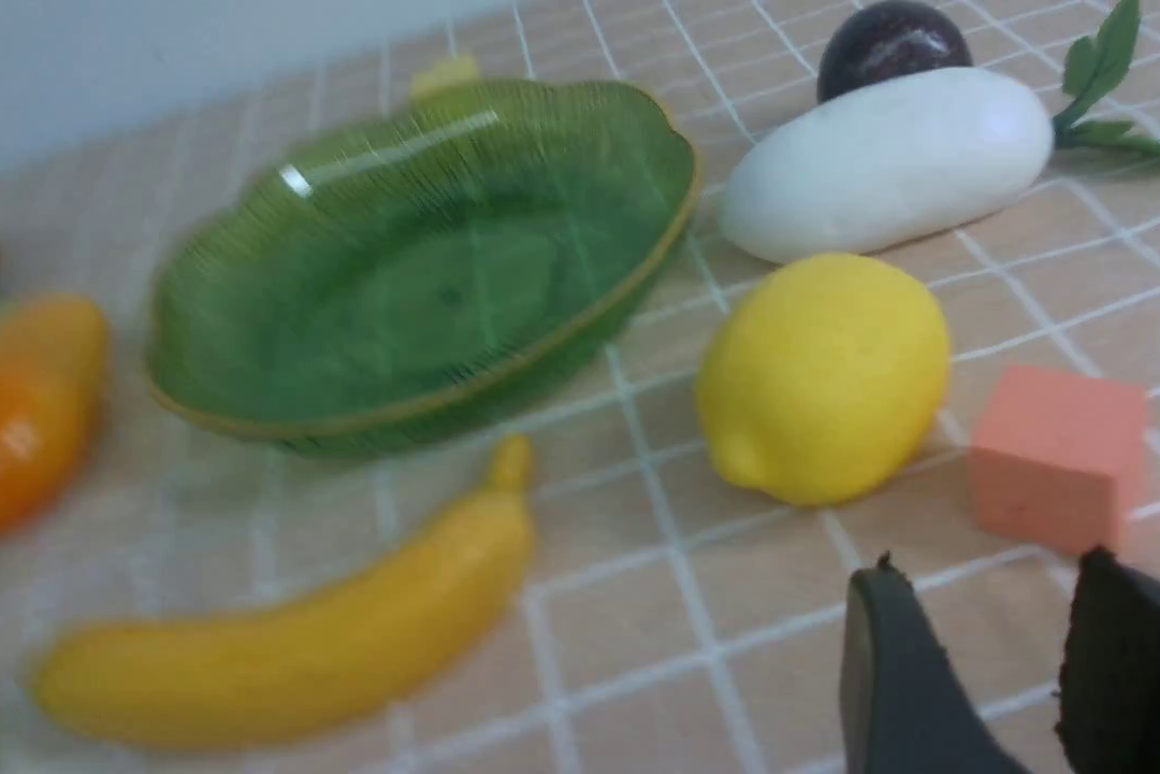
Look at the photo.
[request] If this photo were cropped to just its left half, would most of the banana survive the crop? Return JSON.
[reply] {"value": "yes"}
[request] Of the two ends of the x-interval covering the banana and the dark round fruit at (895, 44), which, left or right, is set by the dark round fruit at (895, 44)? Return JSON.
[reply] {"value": "right"}
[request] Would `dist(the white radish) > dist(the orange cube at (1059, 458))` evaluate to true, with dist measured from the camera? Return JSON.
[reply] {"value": "yes"}
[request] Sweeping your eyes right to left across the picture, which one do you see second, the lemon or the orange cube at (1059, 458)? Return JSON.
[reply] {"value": "the lemon"}
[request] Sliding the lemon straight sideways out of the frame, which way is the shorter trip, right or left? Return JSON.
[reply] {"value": "right"}
